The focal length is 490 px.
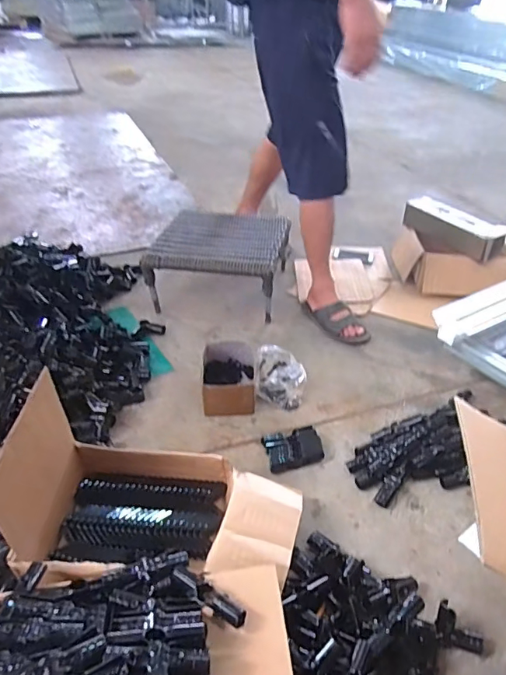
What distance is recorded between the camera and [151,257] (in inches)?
60.39

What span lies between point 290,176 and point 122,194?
48.73 inches

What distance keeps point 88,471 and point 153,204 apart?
1.641 metres

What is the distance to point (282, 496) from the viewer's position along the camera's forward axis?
2.956 feet

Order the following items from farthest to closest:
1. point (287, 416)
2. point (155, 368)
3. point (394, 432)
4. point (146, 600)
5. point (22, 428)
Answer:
point (155, 368) → point (287, 416) → point (394, 432) → point (22, 428) → point (146, 600)

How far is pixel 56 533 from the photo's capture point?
0.928 metres

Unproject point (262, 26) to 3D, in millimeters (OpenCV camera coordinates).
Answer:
(28, -785, 1350)

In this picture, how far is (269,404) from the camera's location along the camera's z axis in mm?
1284

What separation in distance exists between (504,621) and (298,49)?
133.3cm

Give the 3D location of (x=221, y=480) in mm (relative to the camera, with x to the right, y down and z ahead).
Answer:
(-67, 305, 1009)

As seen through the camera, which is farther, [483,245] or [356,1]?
[483,245]

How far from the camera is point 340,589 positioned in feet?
2.631

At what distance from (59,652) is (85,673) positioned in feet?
0.140

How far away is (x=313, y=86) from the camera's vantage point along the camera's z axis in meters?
1.294

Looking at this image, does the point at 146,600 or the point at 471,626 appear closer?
the point at 146,600

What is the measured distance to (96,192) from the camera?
2524 millimetres

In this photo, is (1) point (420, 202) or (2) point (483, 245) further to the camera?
(1) point (420, 202)

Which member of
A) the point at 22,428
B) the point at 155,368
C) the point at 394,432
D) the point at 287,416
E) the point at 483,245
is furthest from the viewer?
the point at 483,245

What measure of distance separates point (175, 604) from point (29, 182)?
8.103 feet

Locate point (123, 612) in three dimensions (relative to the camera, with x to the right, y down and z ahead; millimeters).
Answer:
(-185, 394, 670)

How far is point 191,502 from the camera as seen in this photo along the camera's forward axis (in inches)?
39.16

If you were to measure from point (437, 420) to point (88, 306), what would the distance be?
1117 millimetres

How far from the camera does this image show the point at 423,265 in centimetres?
168.4
